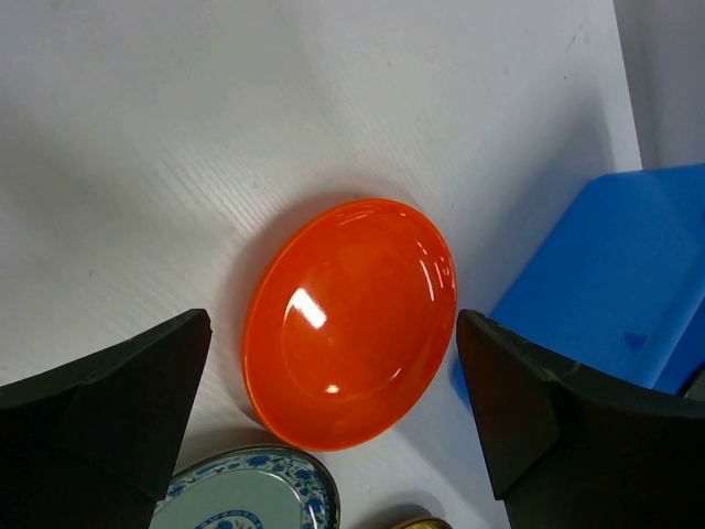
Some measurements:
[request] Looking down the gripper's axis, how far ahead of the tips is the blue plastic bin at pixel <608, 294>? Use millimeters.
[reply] ~82 mm.
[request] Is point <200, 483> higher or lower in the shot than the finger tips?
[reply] Lower.
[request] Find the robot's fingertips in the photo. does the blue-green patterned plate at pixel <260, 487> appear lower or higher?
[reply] Lower.
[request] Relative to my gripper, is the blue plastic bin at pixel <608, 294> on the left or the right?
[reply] Right.
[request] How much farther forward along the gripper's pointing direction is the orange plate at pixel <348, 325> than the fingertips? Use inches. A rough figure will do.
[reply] ~2 in.
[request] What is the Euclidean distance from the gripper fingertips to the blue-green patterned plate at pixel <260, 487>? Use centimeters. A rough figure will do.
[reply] ~15 cm.
